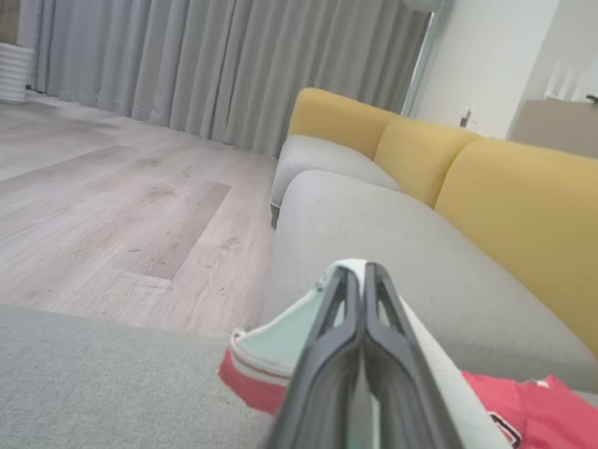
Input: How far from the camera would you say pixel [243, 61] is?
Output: Its depth is about 338 cm.
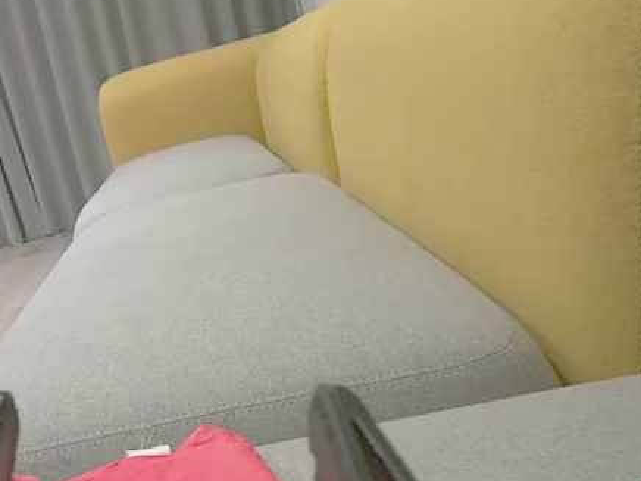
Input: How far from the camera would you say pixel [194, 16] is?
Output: Its depth is about 353 cm.
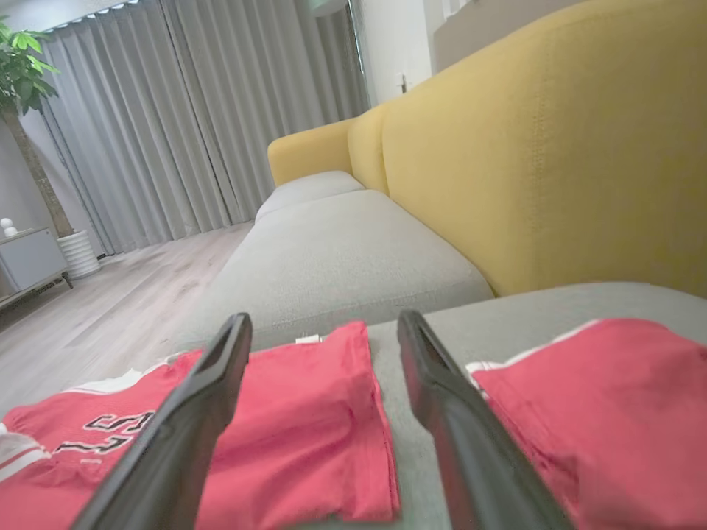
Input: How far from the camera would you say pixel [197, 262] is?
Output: Its depth is about 247 cm.
